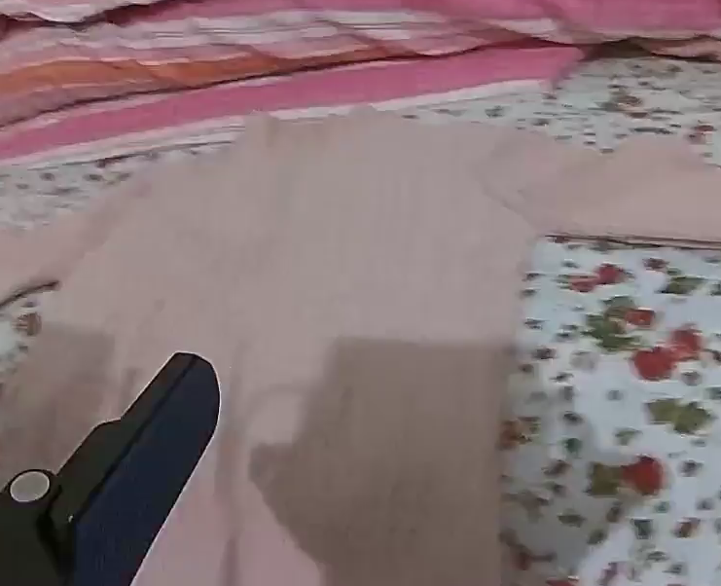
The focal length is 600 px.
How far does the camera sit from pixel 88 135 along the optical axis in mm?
686

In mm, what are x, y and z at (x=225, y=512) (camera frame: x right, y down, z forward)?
(-75, 118, 302)

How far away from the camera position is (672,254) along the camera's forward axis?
329 millimetres

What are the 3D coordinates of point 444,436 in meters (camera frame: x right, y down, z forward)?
(0.040, 0.073, 0.295)

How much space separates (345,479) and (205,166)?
36.9cm

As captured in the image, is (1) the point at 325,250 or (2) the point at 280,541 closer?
(2) the point at 280,541

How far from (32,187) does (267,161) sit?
0.33m

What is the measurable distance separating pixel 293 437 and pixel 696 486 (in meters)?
0.20

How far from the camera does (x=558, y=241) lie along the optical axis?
0.37 metres

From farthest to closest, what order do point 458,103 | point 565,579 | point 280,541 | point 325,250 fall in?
point 458,103, point 325,250, point 280,541, point 565,579

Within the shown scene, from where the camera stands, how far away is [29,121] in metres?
0.75

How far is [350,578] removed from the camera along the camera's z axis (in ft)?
0.88

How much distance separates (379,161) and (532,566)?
34.3cm

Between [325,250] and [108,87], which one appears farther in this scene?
[108,87]

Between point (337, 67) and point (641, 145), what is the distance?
0.36 m

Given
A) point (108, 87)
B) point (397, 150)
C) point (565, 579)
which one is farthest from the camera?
point (108, 87)

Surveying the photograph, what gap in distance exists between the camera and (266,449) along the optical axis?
12.41 inches

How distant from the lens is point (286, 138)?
0.55 metres

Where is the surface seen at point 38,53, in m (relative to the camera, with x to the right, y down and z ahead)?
(-0.452, -0.293, 0.682)

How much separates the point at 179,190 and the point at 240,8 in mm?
221

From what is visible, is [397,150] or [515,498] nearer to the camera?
[515,498]

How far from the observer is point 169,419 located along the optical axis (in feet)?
0.33

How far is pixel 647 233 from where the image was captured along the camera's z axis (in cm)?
34.3
